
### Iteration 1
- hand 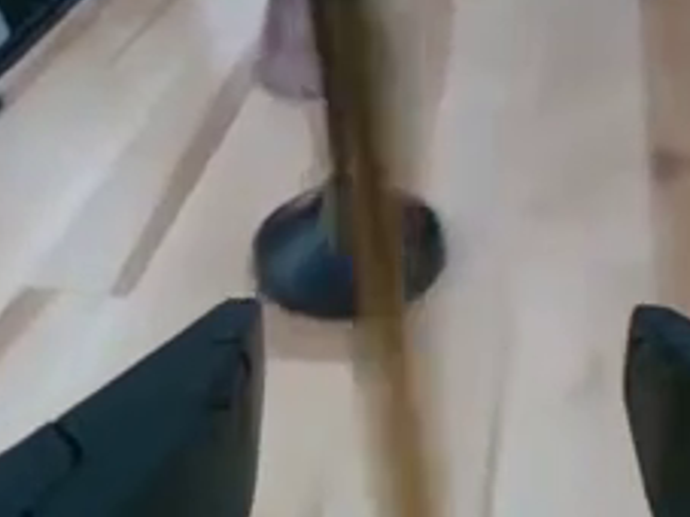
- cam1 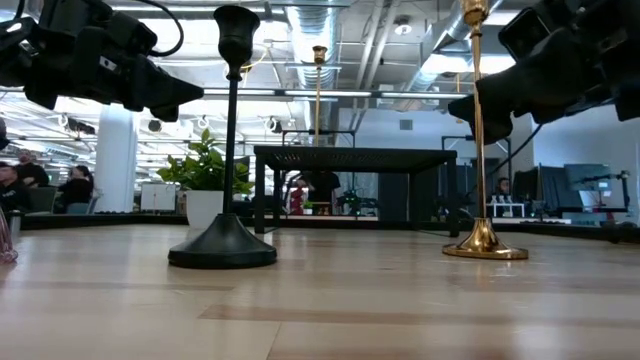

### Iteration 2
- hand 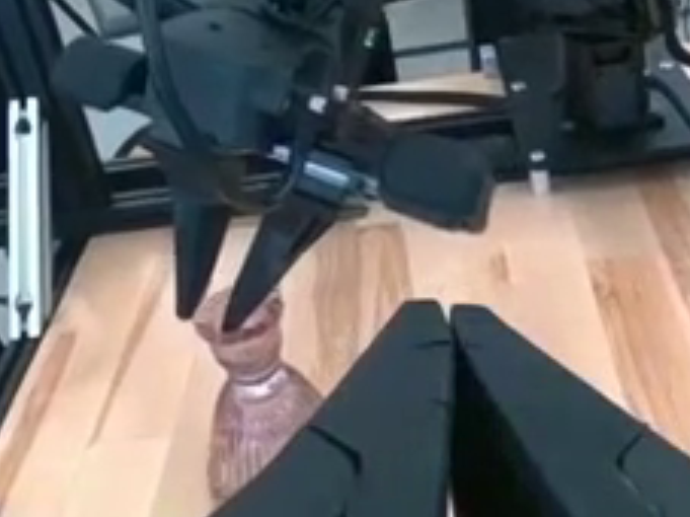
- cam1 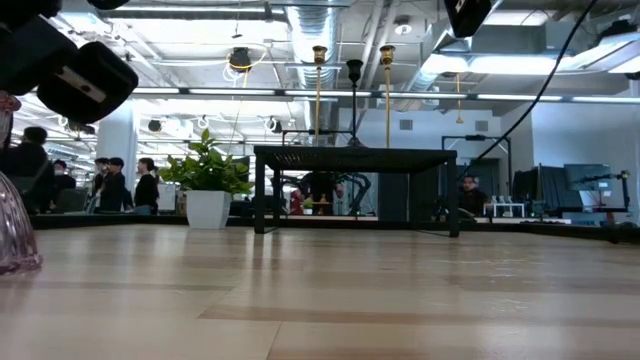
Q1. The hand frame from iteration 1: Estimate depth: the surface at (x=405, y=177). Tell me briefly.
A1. 381 mm or so.

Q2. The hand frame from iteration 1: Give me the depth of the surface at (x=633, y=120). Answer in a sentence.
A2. It's about 395 mm away.

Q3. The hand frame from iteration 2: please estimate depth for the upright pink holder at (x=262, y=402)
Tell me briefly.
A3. 494 mm.

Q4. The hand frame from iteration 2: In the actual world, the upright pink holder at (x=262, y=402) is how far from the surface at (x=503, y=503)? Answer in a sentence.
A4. It's about 420 mm.

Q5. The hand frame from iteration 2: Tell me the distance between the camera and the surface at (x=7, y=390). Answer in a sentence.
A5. It's roughly 552 mm from the lens.

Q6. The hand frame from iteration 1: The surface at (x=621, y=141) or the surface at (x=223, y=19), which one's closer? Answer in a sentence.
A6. The closer one is the surface at (x=621, y=141).

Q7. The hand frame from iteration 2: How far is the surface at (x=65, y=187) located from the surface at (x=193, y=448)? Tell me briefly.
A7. About 242 mm apart.

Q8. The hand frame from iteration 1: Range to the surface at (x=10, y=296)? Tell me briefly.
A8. Looks like 352 mm.

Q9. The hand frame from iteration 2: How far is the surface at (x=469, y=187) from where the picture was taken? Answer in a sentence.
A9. The depth is 406 mm.

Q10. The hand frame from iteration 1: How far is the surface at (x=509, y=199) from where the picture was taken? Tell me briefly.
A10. 361 mm or so.

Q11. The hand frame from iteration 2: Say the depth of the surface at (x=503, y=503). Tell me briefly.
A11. Approximately 80 mm.

